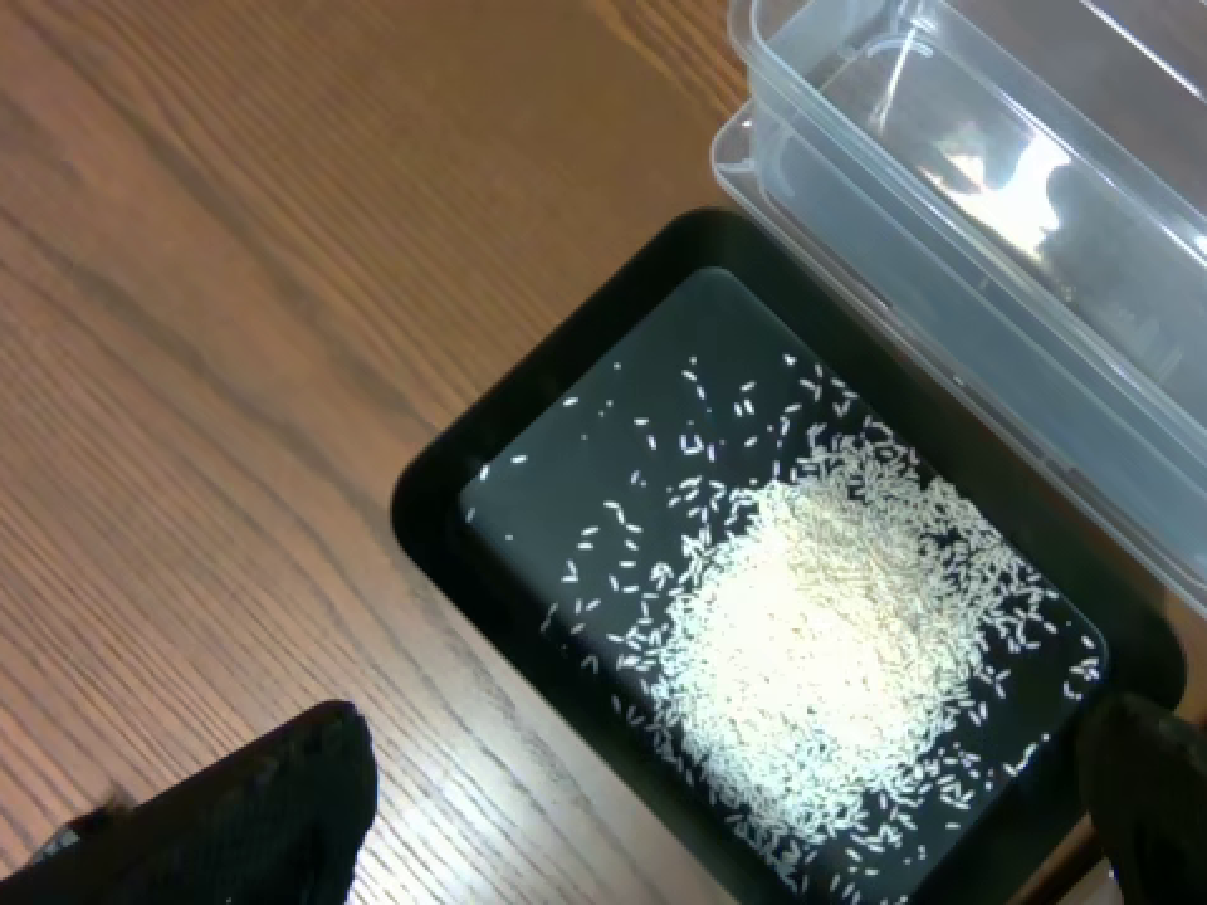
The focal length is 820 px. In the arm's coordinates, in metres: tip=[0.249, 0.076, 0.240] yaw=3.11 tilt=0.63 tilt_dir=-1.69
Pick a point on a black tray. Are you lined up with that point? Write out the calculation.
Black tray: at (712, 240)
Where the gripper would land if it went straight down: (682, 636)
Gap right in the picture ≈ 0.010 m
Gap up in the picture ≈ 0.170 m
Picture right, in the arm's axes = (cos(yaw), sin(yaw)) = (cos(3.11), sin(3.11)) = (-1.000, 0.032)
Picture up, in the arm's axes = (-sin(yaw), cos(yaw)) = (-0.032, -1.000)
Move = gap right · picture right + gap up · picture up = 0.010 · (-1.000, 0.032) + 0.170 · (-0.032, -1.000) = (-0.015, -0.170) m
New position = tip + move = (0.249, 0.076) + (-0.015, -0.170) = (0.234, -0.094) m
Distance to move = √((-0.015)² + (-0.170)²) = 0.171 m
Lined up (within 0.02 m)? 0.171 ≥ 0.02, so no
